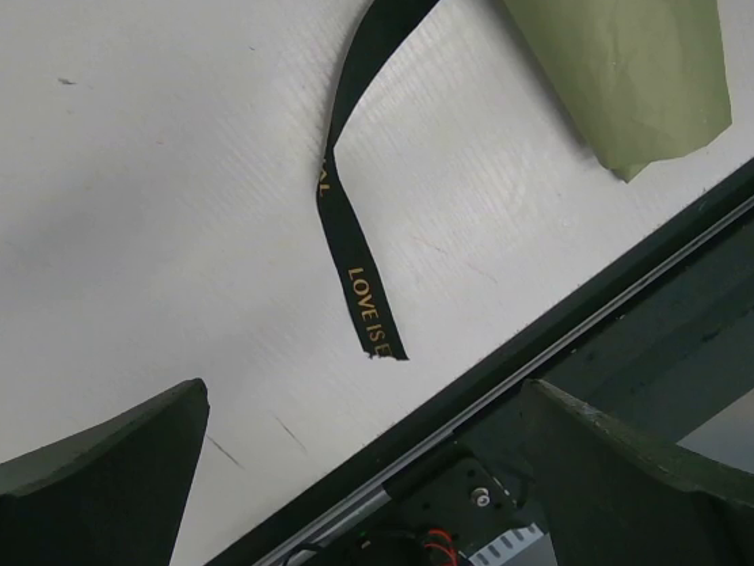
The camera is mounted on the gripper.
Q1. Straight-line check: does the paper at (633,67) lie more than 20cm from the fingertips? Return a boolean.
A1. true

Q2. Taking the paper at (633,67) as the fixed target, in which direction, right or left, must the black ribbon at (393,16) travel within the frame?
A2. right

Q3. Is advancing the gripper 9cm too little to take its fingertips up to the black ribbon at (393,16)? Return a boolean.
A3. true

